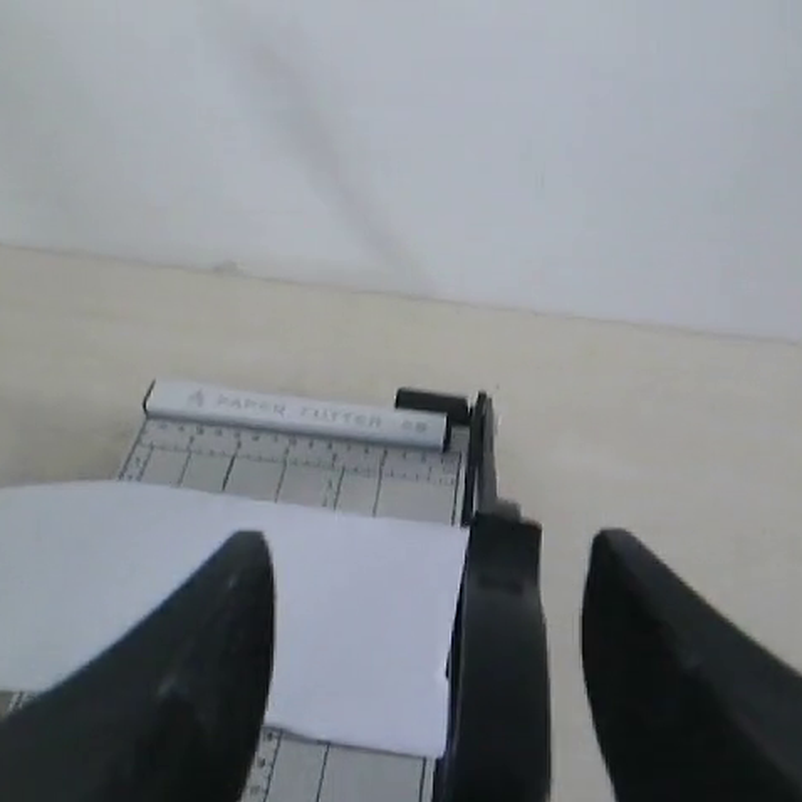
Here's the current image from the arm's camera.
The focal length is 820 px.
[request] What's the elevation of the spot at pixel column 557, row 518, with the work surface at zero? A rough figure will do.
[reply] 0 inches
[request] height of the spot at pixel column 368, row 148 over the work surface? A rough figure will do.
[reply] 5 inches
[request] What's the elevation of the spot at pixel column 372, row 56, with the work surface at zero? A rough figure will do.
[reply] 7 inches
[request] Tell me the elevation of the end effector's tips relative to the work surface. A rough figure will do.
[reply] 11 inches
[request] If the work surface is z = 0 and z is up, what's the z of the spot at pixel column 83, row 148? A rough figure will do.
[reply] 4 inches
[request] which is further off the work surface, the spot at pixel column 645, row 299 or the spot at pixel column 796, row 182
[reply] the spot at pixel column 796, row 182
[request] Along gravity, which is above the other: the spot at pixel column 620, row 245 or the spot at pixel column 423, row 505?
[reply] the spot at pixel column 620, row 245
